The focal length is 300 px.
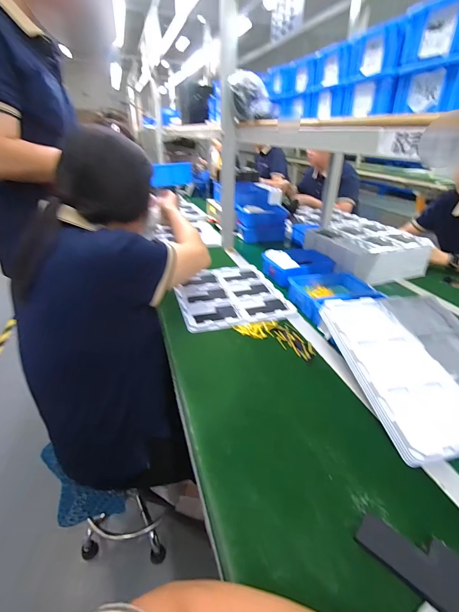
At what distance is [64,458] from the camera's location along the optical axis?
639mm

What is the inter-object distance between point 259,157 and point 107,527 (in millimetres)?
2711

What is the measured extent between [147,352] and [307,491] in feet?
1.337

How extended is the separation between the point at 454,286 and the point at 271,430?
0.910 m

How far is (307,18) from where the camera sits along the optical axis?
1349mm

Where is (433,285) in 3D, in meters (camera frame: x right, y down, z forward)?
(0.687, -0.067, 0.986)

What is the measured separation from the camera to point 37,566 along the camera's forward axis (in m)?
1.089

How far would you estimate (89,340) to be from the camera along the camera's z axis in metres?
0.594

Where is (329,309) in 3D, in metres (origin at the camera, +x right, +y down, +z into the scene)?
(0.205, 0.007, 0.604)

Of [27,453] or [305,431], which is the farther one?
[27,453]

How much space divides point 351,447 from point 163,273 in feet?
1.500

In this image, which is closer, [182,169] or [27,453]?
[182,169]

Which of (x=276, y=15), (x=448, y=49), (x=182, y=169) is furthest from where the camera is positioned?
(x=276, y=15)

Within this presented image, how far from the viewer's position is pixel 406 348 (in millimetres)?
540

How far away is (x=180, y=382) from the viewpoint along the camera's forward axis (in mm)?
553

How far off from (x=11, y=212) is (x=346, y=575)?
1002mm

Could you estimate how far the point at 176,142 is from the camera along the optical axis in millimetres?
2590

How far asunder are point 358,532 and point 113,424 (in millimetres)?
484

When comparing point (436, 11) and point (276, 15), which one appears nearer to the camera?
point (436, 11)

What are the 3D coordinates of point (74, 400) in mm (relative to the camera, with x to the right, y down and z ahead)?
(-302, 185, 602)

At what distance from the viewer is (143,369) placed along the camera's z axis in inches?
25.50

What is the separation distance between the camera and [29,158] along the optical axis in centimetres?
76.5

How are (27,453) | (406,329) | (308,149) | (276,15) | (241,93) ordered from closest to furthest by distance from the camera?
1. (406,329)
2. (241,93)
3. (27,453)
4. (276,15)
5. (308,149)
